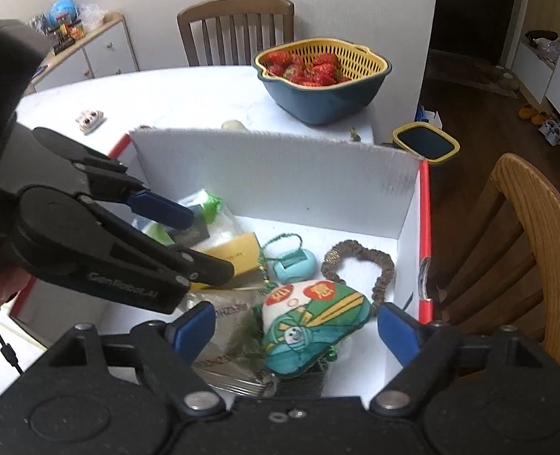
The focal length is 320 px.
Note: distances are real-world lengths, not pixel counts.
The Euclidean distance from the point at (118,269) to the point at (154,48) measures 1.498m.
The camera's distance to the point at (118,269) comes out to 0.120m.
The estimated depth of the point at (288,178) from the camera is 0.294m.
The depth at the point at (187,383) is 0.062m.
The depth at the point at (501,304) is 0.949m.
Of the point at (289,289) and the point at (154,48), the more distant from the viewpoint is the point at (154,48).
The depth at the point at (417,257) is 0.197m.
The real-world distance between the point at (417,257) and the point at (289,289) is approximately 0.090m.
